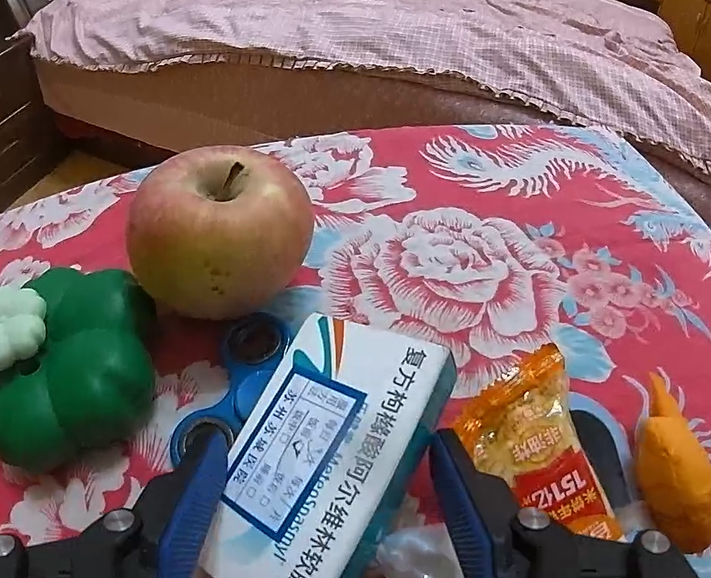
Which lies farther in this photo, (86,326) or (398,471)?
(86,326)

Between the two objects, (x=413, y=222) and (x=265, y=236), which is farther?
(x=413, y=222)

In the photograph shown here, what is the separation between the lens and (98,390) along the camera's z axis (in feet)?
0.423

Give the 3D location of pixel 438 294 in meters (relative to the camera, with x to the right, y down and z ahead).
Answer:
(0.037, 0.002, 0.190)

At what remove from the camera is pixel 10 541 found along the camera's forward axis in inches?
2.11

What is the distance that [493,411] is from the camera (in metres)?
0.123

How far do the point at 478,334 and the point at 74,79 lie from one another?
127.1 cm

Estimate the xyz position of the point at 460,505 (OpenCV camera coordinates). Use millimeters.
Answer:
(24, 47, 85)

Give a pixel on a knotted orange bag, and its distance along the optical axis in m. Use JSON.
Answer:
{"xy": [676, 485], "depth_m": 0.096}

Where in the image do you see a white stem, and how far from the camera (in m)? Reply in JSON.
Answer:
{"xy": [6, 326], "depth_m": 0.124}

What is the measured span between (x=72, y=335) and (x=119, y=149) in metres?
1.199

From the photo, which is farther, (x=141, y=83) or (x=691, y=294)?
(x=141, y=83)

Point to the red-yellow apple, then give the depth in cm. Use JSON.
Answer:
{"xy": [218, 232], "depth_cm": 13.6}

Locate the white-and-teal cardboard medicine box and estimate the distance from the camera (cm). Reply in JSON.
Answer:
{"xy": [339, 463], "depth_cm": 10.4}

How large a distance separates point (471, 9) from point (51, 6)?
1.326 meters

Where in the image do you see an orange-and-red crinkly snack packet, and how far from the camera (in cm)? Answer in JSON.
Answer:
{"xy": [542, 450], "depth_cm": 11.0}

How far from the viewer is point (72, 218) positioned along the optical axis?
0.735 feet

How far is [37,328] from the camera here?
131 millimetres

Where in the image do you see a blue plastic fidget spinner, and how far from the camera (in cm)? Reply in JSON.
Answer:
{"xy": [240, 379], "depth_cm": 15.0}

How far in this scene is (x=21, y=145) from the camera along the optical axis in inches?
41.84

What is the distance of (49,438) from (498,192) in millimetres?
254

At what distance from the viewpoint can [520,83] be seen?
0.563 meters

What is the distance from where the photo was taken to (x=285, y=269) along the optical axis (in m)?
0.153
